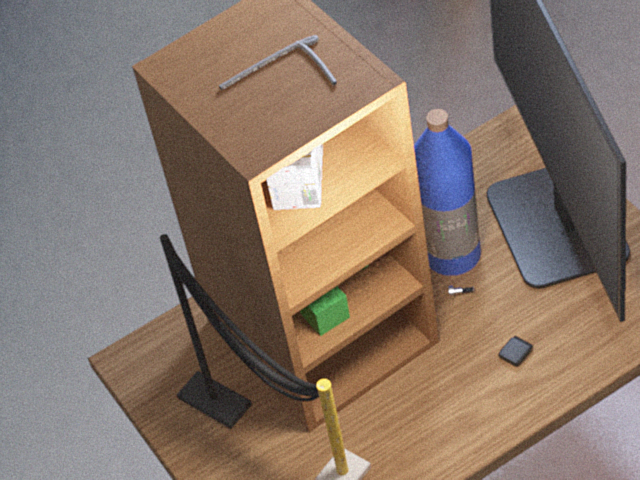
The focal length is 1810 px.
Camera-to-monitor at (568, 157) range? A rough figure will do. 2.6m
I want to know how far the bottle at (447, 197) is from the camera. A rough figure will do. 2.6m
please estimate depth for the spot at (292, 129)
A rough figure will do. 2.2m
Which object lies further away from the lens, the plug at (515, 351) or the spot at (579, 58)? the spot at (579, 58)
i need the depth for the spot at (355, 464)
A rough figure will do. 2.6m
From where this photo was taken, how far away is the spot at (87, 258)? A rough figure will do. 3.8m
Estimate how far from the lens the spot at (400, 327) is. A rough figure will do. 2.7m
